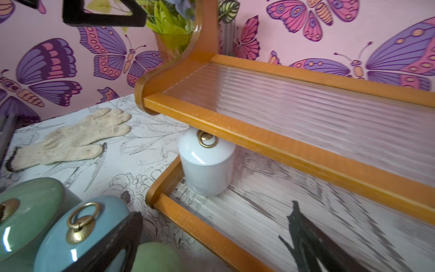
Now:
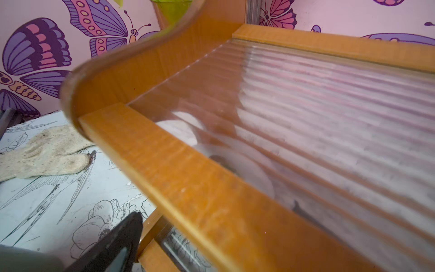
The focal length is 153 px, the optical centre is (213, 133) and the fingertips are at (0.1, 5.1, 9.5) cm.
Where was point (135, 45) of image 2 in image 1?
[166, 64]
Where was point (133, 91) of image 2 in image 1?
[163, 88]
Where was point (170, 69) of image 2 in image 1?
[179, 78]
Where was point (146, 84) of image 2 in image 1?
[168, 85]
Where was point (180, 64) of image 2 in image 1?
[183, 76]
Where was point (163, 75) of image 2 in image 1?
[175, 81]
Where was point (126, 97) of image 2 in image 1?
[160, 90]
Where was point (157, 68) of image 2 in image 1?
[173, 77]
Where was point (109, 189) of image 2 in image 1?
[123, 167]
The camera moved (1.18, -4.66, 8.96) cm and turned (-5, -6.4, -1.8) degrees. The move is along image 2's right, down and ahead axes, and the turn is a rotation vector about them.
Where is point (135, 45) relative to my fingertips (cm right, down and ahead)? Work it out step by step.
In image 1: (166, 64)
Lens distortion: small
Without the rotation = (166, 64) rotated by (5, 6.4, 1.8) degrees = (185, 48)
Parallax in x = 185 - 135 = 50 px
Pixels from centre = 185 - 213 = -28 px
Depth = (focal length * move right - pixels from centre * move ahead) / parallax = (153 * 1.18 - (-28) * 8.96) / 50 = (180.54 - (-250.88)) / 50 = 431.42 / 50 = 8.6 cm
Right of the camera: about -4.4 cm
Down from the camera: about -4.7 cm
From the fingertips = (right, down, depth) - fingertips = (-4.4, -4.7, 8.6) - (0.1, 5.1, 9.5) = (-4.5, -9.8, -0.9) cm
If I closed now, would that point be between the fingertips? no
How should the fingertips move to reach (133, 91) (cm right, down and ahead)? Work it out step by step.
In image 1: (163, 88)
Lens distortion: small
Without the rotation = (163, 88) rotated by (5, 6.4, 1.8) degrees = (182, 73)
Parallax in x = 182 - 133 = 49 px
Pixels from centre = 182 - 213 = -31 px
Depth = (focal length * move right - pixels from centre * move ahead) / parallax = (153 * 1.18 - (-31) * 8.96) / 49 = (180.54 - (-277.76)) / 49 = 458.3 / 49 = 9.4 cm
Right of the camera: about -4.9 cm
Down from the camera: about -2.4 cm
From the fingertips = (right, down, depth) - fingertips = (-4.9, -2.4, 9.4) - (0.1, 5.1, 9.5) = (-5.0, -7.5, -0.1) cm
If I closed now, would that point be between the fingertips? no
